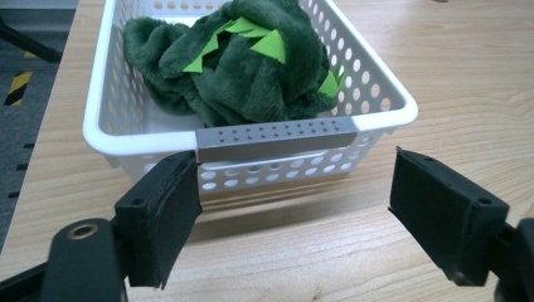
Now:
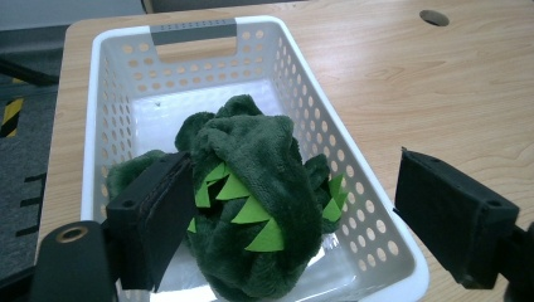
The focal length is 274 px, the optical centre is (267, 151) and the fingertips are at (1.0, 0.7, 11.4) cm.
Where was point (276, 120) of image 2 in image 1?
out of view
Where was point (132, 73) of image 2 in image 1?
out of view
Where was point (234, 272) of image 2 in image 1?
[237, 89]
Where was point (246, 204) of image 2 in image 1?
[252, 31]
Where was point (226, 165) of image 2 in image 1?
[235, 20]
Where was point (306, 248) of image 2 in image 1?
[305, 71]
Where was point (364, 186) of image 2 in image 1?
[362, 61]
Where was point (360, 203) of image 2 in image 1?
[356, 78]
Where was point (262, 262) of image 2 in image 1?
[265, 67]
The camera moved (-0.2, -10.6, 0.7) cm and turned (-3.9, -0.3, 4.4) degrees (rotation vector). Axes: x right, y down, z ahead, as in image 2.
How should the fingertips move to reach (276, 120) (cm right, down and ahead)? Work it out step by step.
Same point in image 1: out of view, so can't triangulate
Estimated depth: about 16.7 cm
Right of the camera = (x - centre x) * depth / focal length = (276 - 267) * 16.7 / 274 = 0.5 cm
Down from the camera = (y - centre y) * depth / focal length = (120 - 151) * 16.7 / 274 = -1.9 cm
From the fingertips = (right, down, depth) - fingertips = (0.5, -1.9, 16.7) - (1.0, 0.7, 11.4) = (-0.5, -2.6, 5.3) cm
Would closing now pinch that exact spot? no
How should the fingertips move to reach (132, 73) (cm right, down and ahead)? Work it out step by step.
Same point in image 1: out of view, so can't triangulate
Estimated depth: about 26.6 cm
Right of the camera = (x - centre x) * depth / focal length = (132 - 267) * 26.6 / 274 = -13.1 cm
Down from the camera = (y - centre y) * depth / focal length = (73 - 151) * 26.6 / 274 = -7.6 cm
From the fingertips = (right, down, depth) - fingertips = (-13.1, -7.6, 26.6) - (1.0, 0.7, 11.4) = (-14.1, -8.3, 15.2) cm
Would closing now pinch that exact spot? no
